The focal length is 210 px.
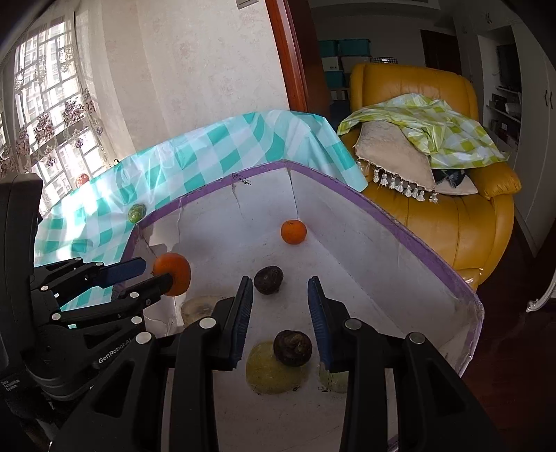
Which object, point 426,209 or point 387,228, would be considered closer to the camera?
point 387,228

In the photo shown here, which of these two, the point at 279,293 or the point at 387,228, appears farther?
the point at 279,293

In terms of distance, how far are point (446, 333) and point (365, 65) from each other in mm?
1442

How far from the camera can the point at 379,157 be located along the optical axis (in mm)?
651

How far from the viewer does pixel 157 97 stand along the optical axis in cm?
86.9

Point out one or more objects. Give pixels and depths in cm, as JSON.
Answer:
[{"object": "yellow armchair", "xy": [428, 223], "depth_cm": 63.0}, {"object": "yellow-green fruit", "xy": [267, 370], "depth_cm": 16.8}, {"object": "dark round fruit", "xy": [292, 347], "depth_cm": 16.7}]

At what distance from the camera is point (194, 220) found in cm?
29.6

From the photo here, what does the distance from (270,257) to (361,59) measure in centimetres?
401.7

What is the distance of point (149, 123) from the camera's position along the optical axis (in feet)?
2.93

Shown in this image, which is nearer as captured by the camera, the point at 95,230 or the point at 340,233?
the point at 340,233

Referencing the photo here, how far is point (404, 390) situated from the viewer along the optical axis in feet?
0.16

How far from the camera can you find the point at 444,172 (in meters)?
0.64

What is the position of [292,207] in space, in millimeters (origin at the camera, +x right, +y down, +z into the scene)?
(21, -38, 345)

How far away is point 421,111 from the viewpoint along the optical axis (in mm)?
713

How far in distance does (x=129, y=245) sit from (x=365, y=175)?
0.73 meters

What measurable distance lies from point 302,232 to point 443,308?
219 mm

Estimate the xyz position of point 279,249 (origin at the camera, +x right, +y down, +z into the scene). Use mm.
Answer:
(0, 28, 323)

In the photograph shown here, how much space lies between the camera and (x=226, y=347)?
0.07 metres
